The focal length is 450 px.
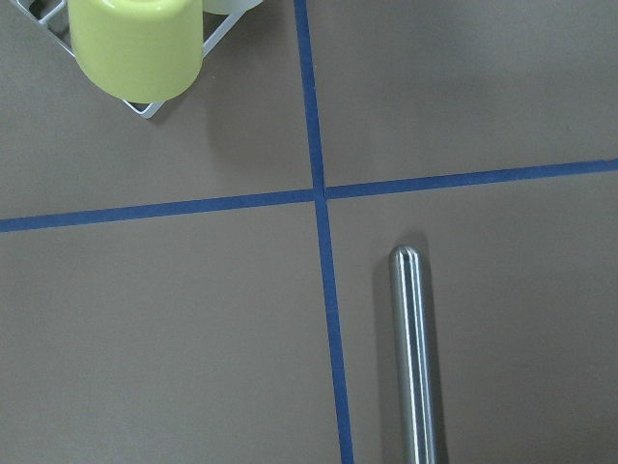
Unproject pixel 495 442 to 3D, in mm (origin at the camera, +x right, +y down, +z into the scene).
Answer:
(149, 166, 358)

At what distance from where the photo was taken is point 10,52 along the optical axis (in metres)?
0.350

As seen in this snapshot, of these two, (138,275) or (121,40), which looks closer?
(121,40)

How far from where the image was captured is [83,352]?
0.349m

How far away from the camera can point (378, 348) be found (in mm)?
356

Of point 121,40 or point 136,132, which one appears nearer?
point 121,40

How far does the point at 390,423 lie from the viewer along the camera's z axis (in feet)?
1.167

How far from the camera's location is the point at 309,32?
357 millimetres

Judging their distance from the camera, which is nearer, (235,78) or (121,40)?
(121,40)

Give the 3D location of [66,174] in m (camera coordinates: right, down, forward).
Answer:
(-0.190, -0.047, 0.350)

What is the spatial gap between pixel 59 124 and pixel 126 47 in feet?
0.540

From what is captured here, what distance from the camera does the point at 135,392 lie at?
350 millimetres

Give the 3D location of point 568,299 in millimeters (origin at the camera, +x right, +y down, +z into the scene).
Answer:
(208, 52, 361)

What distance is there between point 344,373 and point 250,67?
0.831 ft

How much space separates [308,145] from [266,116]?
0.040 m

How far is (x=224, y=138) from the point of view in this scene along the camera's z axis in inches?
13.95

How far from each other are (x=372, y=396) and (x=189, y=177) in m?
0.225

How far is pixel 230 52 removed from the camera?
1.165 ft

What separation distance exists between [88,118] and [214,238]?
0.136m

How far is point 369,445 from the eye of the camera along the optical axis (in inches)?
13.97

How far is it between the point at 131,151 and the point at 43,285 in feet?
0.409
